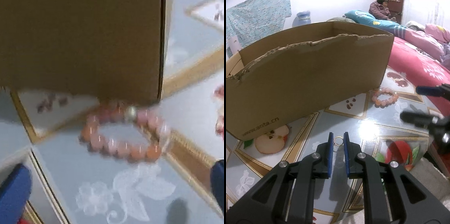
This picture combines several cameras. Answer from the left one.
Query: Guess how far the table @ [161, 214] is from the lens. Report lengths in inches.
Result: 5.1 inches
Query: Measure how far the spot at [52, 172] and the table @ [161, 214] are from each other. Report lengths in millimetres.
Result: 75 millimetres
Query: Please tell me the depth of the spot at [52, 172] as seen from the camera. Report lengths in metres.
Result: 0.156 metres
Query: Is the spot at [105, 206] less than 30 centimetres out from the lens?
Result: Yes
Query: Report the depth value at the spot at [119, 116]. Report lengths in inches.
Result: 7.0 inches
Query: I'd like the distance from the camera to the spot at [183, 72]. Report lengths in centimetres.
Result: 19.8 centimetres
